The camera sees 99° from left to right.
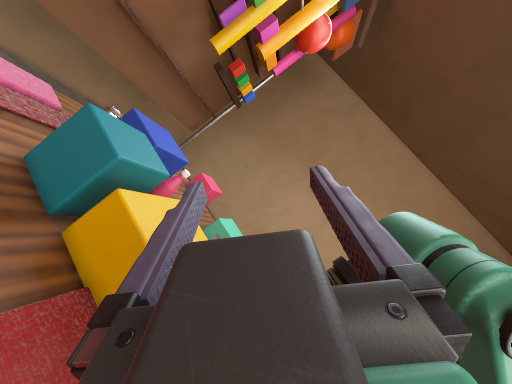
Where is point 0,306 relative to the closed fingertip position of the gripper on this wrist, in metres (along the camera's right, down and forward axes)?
(-0.360, 0.167, 0.139)

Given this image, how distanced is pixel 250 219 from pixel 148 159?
132.69 inches

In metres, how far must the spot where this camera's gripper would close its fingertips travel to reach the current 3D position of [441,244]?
0.15

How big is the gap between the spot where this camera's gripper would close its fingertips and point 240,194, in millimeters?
3798

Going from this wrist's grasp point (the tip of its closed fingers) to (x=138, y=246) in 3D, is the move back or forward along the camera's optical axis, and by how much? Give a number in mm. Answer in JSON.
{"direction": "forward", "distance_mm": 238}

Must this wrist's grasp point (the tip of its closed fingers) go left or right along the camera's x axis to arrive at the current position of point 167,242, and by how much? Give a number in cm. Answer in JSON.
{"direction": "left", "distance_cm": 4.3}

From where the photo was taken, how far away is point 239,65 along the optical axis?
1.96 metres

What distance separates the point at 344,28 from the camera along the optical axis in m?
2.24

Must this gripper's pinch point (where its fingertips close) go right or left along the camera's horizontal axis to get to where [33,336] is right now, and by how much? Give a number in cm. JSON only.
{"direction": "left", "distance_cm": 31.2}

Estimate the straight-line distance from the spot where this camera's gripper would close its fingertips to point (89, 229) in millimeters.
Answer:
430

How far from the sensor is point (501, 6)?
1593 millimetres

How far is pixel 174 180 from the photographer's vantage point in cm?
81.6

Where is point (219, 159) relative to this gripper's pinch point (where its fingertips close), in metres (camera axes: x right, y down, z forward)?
(-0.690, -0.608, 3.961)

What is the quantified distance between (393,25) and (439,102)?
100.8 centimetres

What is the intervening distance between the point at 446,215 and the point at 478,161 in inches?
41.04

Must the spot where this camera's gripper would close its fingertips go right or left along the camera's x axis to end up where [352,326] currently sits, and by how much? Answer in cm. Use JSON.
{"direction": "right", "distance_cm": 2.2}

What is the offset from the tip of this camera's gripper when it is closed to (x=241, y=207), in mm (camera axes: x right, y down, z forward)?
(-261, 284, 3751)

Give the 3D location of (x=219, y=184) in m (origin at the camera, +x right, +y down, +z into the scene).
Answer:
(-0.678, -0.139, 4.061)

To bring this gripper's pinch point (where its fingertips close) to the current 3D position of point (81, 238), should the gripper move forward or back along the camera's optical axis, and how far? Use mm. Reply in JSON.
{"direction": "forward", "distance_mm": 264}

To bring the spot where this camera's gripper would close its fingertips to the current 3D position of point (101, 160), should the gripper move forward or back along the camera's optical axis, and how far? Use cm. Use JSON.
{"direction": "forward", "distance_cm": 26.8}
